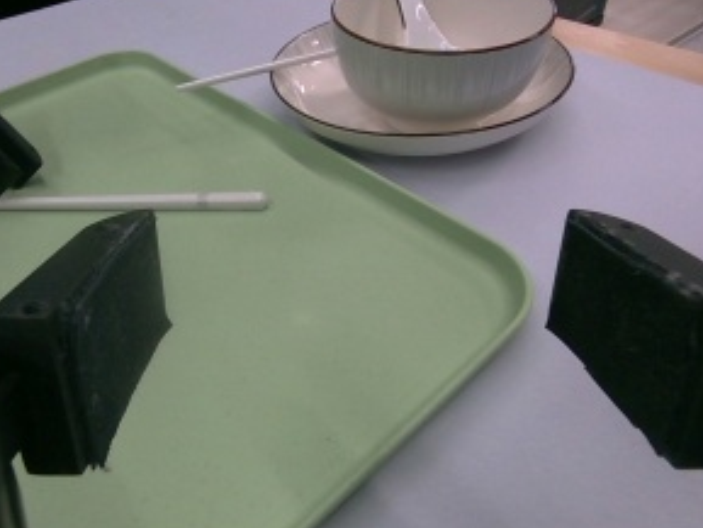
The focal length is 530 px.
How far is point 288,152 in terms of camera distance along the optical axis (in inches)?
12.06

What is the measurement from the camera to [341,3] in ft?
0.934

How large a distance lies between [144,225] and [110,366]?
26 mm

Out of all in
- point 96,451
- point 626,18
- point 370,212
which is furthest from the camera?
point 626,18

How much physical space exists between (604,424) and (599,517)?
0.032m

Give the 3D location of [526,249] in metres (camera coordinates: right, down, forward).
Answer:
(0.080, -0.007, 0.246)

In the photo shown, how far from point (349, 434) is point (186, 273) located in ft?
0.363

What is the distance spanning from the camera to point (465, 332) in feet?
0.690

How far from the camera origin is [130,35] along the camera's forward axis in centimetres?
46.2

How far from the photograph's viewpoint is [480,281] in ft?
0.754

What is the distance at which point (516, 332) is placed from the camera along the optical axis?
8.36 inches

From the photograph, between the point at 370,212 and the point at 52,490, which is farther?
the point at 370,212

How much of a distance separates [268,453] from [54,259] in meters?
0.119

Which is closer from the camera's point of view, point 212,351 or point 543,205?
point 212,351

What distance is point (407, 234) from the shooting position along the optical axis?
0.830 ft

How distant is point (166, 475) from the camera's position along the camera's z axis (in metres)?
0.174

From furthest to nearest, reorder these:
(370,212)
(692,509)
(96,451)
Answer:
(370,212)
(692,509)
(96,451)

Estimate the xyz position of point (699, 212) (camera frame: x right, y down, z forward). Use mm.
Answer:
(167, -25, 259)

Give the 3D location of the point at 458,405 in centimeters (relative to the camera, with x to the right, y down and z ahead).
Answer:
(3.8, 5.0, 19.1)

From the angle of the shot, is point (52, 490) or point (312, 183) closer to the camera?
point (52, 490)

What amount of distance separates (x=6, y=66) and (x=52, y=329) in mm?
479

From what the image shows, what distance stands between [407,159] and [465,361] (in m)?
0.141

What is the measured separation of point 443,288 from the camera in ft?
0.747
